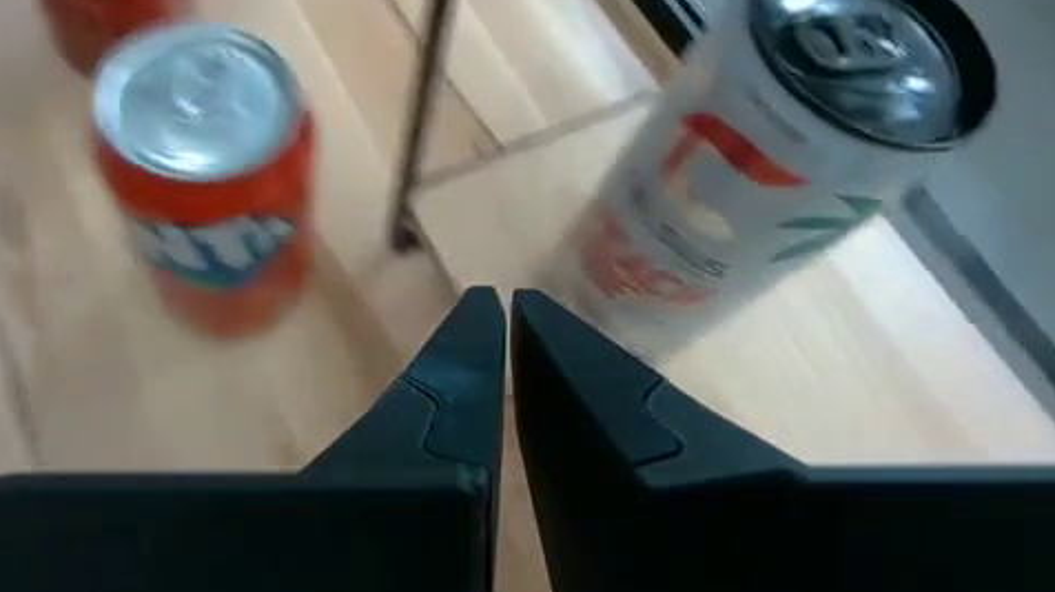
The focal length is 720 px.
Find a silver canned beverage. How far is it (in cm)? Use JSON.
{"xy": [834, 87], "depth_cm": 14.0}
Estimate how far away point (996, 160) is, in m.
1.607
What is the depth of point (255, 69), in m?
0.211
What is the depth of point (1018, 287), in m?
1.455
